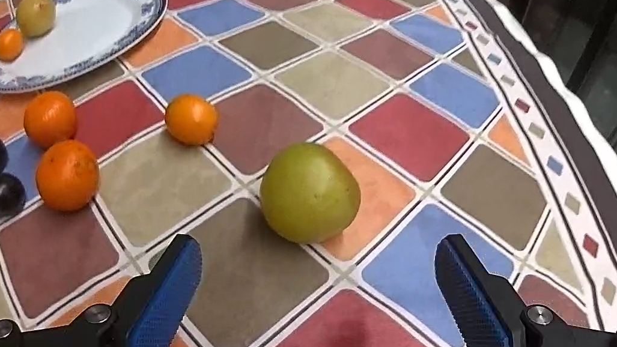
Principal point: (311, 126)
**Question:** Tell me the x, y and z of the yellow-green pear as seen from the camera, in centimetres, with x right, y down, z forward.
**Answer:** (-28.7, -12.5, 27.7)

